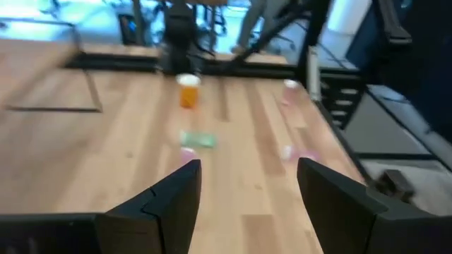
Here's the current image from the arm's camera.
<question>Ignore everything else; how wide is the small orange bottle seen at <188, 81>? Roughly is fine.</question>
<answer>0.04 m</answer>
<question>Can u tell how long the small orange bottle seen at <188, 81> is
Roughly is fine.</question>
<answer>0.08 m</answer>
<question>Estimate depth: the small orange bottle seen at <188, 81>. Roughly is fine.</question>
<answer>0.51 m</answer>
